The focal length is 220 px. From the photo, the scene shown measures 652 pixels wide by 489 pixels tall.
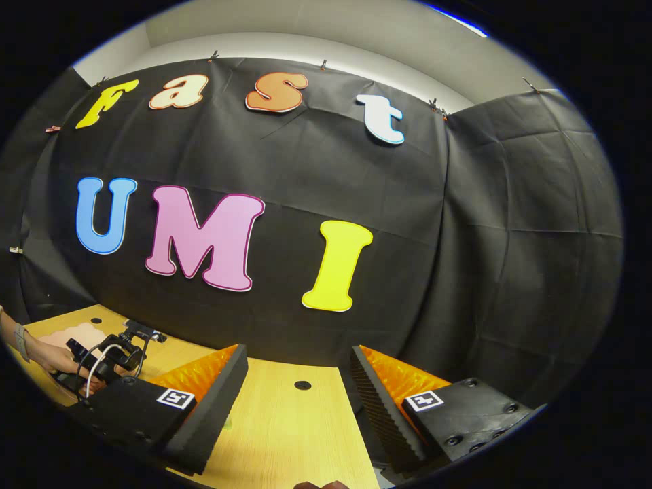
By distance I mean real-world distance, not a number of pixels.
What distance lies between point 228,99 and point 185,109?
0.524 ft

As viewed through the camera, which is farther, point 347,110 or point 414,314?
point 414,314

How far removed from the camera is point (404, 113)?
65.1 centimetres

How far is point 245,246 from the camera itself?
575 millimetres

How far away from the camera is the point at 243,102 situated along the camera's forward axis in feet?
1.749

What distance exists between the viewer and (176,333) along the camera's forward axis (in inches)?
22.76

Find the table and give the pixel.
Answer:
(284, 435)

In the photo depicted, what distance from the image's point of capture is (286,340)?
638mm

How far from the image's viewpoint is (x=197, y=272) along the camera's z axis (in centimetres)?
55.9

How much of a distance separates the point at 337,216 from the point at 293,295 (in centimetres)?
29.2

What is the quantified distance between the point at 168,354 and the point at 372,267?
2.498 feet

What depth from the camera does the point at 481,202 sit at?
542 mm

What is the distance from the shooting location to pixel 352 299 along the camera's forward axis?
64.8 centimetres

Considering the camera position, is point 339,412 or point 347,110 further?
point 347,110

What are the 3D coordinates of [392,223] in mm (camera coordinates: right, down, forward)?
(204, -72, 642)

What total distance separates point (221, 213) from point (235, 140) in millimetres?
257

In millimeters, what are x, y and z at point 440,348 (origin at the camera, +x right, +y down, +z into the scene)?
(383, 370, 559)

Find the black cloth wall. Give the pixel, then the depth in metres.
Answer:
(475, 238), 0.551 metres

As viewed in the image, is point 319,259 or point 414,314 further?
point 414,314
